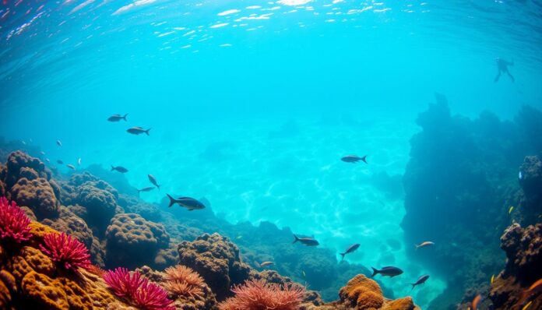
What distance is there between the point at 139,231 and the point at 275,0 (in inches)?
910

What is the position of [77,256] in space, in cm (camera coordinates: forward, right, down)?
(296, -215, 113)

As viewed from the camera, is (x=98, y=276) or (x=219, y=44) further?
(x=219, y=44)

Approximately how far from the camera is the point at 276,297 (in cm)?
367

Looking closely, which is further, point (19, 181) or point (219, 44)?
point (219, 44)

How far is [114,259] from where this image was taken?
322 inches

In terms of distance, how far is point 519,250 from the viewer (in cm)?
524

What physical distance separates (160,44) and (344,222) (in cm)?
2907

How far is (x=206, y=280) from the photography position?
18.0 ft

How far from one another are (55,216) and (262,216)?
1775 cm

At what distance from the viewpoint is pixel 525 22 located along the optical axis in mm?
20953

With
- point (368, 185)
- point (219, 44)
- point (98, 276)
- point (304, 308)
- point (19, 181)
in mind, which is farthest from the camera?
point (219, 44)

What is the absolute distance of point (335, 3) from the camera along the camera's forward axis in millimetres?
26719

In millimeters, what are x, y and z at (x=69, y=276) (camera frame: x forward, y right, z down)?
(2811, -2124, 1278)

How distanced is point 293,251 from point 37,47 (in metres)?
25.7

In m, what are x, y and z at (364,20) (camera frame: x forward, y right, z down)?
(33.91, 11.84, -17.10)

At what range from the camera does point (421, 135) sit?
90.4 ft

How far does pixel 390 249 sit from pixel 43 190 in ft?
64.4

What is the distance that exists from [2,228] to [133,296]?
4.75 feet

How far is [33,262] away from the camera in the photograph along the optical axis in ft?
8.16

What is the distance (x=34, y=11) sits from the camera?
1516cm

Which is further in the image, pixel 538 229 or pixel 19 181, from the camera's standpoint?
pixel 19 181

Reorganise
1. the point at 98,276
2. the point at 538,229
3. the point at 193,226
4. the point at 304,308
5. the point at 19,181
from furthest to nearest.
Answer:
the point at 193,226
the point at 19,181
the point at 538,229
the point at 304,308
the point at 98,276
